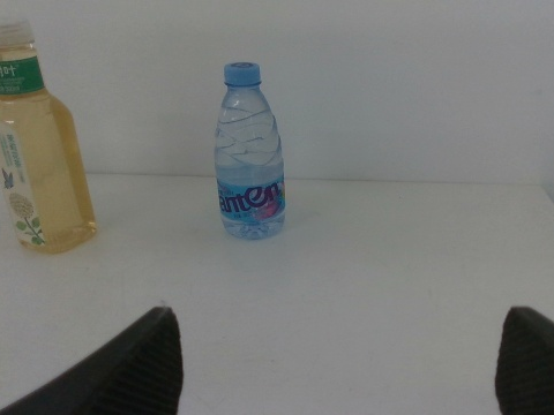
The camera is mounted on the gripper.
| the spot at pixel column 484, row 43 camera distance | 54.9 centimeters. |
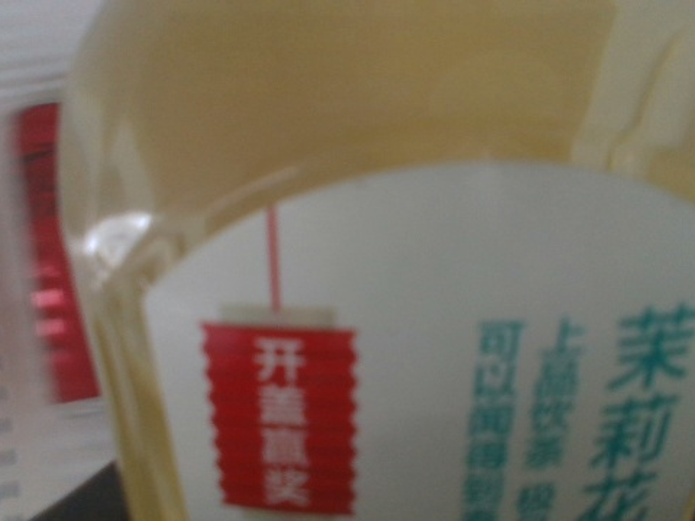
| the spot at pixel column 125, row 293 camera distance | 22.8 centimeters. |
